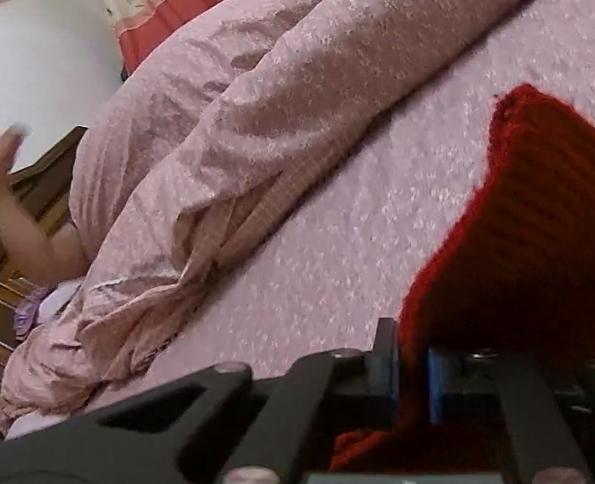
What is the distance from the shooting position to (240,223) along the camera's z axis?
0.69 meters

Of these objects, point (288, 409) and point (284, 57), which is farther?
point (284, 57)

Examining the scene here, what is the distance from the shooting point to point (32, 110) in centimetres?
214.5

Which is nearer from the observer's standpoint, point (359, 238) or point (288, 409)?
point (288, 409)

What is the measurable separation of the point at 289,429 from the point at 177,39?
48.87 inches

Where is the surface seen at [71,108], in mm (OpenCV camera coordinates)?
(-1113, -605, 2329)

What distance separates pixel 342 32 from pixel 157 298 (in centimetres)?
44.0

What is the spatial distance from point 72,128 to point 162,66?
1.36m

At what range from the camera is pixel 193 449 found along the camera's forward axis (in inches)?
2.79

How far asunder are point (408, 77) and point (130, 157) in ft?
2.74

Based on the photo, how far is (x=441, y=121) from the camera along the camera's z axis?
1.657 feet

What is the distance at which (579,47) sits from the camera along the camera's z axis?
1.218 feet

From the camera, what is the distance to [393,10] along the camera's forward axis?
0.54m

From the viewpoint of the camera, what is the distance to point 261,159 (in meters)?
0.65

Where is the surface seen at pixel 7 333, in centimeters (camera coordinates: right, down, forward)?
(-90.6, 28.5, 143.8)

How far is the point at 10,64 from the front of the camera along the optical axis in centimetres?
215.3

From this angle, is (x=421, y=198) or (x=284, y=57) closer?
(x=421, y=198)

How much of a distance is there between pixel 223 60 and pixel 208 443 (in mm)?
1099

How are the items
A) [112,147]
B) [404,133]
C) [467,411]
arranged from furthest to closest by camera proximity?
[112,147] → [404,133] → [467,411]

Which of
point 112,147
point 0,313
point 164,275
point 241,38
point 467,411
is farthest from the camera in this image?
point 0,313

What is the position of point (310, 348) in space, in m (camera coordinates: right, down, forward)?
(0.009, 0.087, 0.428)

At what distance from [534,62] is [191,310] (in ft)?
1.88

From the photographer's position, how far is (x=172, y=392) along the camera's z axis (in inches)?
3.42
